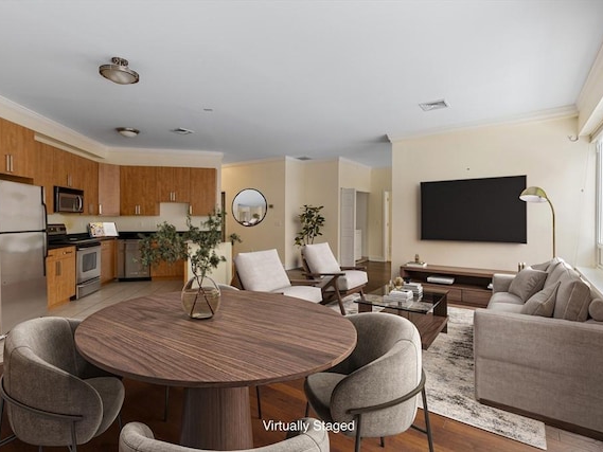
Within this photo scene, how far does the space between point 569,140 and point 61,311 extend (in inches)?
273

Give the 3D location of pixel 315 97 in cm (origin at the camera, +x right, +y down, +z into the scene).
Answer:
(17, -150, 389)

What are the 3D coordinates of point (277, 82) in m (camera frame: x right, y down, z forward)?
(-0.25, -1.49, 3.43)

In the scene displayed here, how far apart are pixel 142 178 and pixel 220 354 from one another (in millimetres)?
6142

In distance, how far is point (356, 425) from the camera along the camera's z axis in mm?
1227

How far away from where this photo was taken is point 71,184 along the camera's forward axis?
210 inches

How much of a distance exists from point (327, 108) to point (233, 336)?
3529 millimetres

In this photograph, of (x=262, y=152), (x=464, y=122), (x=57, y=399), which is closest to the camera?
(x=57, y=399)

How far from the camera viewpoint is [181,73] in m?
3.26

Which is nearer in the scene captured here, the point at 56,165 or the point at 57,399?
the point at 57,399

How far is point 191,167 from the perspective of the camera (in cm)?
671

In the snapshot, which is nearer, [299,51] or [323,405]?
[323,405]

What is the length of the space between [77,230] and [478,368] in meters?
6.40

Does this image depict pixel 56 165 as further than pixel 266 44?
Yes

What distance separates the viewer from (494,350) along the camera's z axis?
209 centimetres

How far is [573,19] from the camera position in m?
2.34

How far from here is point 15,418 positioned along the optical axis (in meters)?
1.28

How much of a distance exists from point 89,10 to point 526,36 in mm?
3205

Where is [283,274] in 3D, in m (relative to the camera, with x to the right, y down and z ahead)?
(-0.21, 0.59, 4.04)

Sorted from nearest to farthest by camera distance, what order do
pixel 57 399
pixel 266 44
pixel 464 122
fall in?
pixel 57 399 → pixel 266 44 → pixel 464 122

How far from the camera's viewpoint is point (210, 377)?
3.36 feet

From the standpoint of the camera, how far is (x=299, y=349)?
48.8 inches

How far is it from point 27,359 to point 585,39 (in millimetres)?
4057
